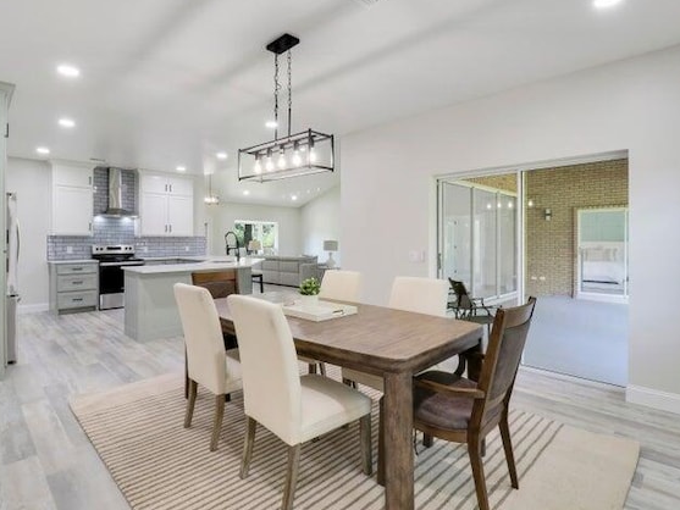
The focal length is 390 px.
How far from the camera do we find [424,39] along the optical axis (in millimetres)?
2711

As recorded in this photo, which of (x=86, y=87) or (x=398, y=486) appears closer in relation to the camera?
(x=398, y=486)

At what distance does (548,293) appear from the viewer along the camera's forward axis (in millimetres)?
7263

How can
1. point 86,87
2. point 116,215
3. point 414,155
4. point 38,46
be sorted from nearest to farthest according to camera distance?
point 38,46 → point 86,87 → point 414,155 → point 116,215

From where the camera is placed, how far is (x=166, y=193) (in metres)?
7.51

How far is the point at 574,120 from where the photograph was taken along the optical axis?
130 inches

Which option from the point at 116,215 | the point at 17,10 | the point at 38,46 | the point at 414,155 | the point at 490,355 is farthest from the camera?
the point at 116,215

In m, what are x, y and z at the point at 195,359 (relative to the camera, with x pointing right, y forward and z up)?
(-0.91, 2.41, -0.66)

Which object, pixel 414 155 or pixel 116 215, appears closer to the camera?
pixel 414 155

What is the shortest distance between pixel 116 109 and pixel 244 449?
3722 millimetres

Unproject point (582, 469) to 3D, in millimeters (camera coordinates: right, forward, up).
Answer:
(1303, 2171, -1153)

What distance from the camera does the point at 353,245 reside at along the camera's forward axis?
198 inches

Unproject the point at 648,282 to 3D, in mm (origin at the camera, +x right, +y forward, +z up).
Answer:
(2302, 3034, -205)

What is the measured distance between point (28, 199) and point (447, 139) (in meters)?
6.67

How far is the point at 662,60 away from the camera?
295 centimetres

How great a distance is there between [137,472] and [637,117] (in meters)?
4.10

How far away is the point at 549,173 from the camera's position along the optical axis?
23.1 feet

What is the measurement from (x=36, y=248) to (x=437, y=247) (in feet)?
21.4

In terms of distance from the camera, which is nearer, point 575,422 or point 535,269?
point 575,422

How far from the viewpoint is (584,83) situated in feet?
10.7

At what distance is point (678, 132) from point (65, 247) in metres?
8.16

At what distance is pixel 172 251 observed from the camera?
7.86 meters

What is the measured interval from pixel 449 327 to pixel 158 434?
1941 millimetres
